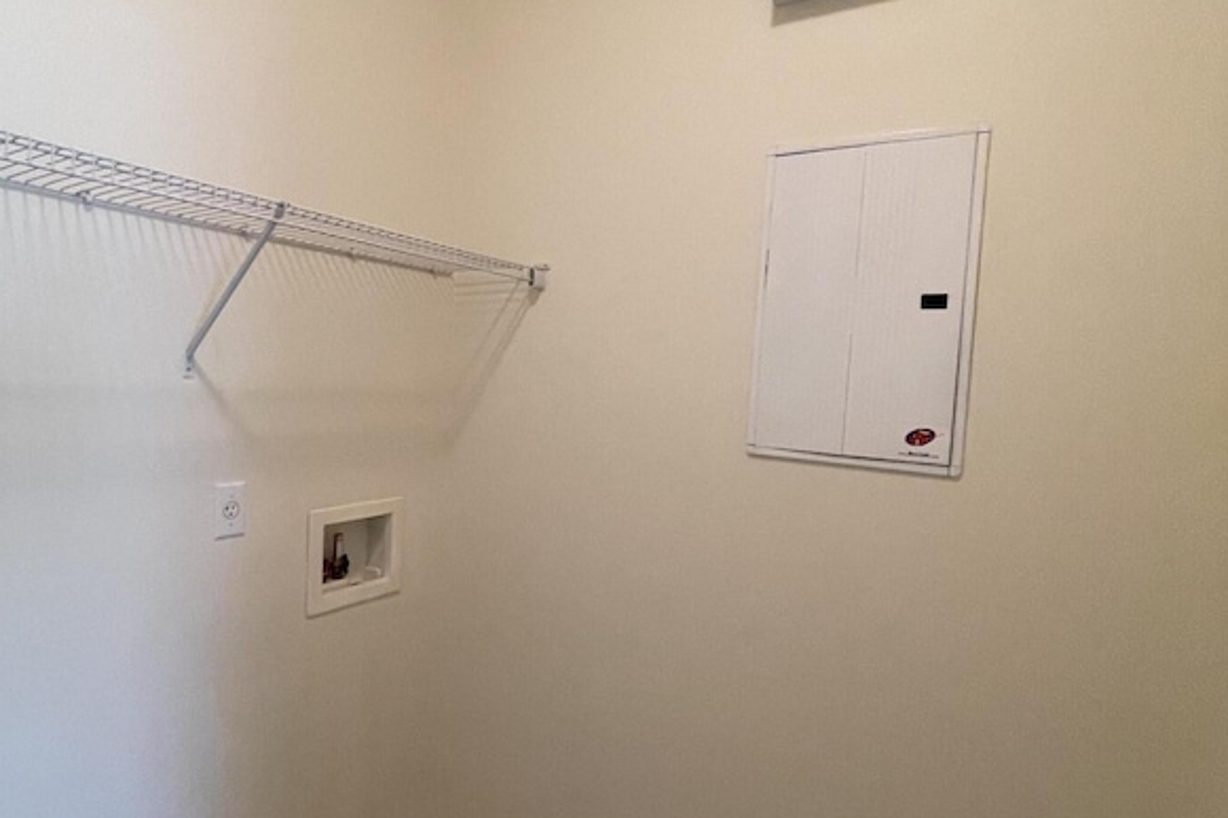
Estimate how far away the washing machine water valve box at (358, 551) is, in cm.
173.6
